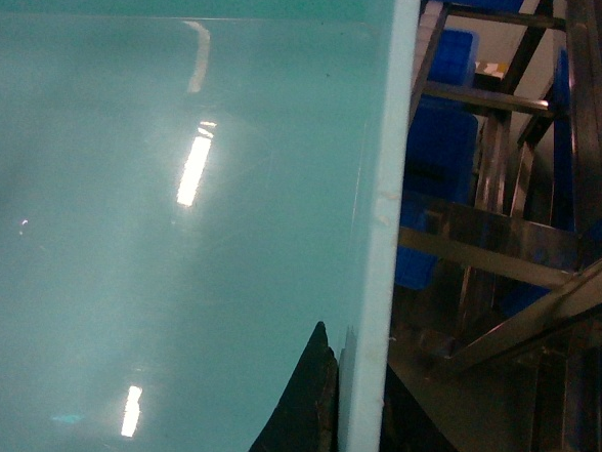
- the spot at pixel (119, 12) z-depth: 0.19m
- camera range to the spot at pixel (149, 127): 0.18m
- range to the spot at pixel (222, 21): 0.18m
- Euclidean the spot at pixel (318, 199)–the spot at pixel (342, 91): 0.05m
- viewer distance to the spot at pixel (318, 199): 0.16m
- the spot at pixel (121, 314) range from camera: 0.16m
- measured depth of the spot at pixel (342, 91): 0.17m
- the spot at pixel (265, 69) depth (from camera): 0.18m
